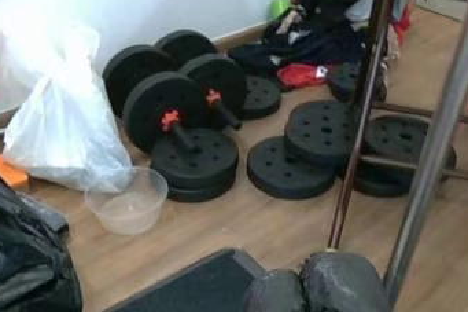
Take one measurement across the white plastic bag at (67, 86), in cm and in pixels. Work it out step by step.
Physical size ≈ 32.8 cm
Edges: (67, 29), (67, 184)
Apparent size = 184 - 29 = 155 px
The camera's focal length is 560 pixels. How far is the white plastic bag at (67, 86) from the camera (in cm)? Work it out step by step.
Distance = focal length * physical size / apparent size = 560 * 32.8 / 155 = 118.5 cm
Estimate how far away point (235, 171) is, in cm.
125.4
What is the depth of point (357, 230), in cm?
118.8
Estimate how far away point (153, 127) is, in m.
1.26
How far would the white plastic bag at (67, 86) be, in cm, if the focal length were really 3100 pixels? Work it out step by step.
Distance = focal length * physical size / apparent size = 3100 * 32.8 / 155 = 656.0 cm
